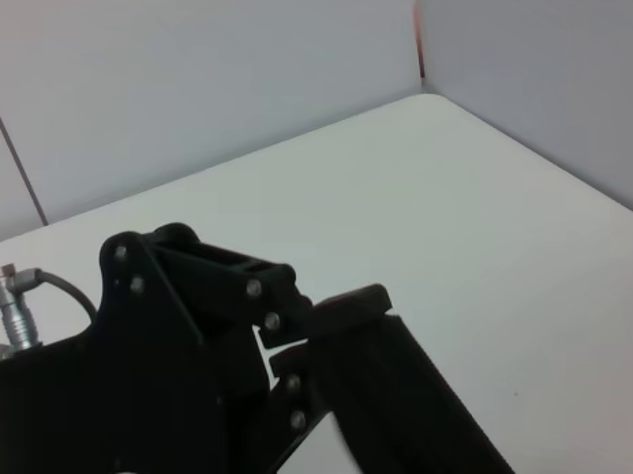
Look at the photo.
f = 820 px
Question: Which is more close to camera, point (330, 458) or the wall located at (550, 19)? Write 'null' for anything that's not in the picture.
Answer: point (330, 458)

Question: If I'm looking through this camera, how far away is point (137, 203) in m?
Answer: 0.763 m

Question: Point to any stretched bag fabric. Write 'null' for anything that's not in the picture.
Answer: null

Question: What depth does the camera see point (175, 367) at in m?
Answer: 0.193 m

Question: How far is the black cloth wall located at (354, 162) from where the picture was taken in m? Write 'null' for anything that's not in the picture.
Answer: null

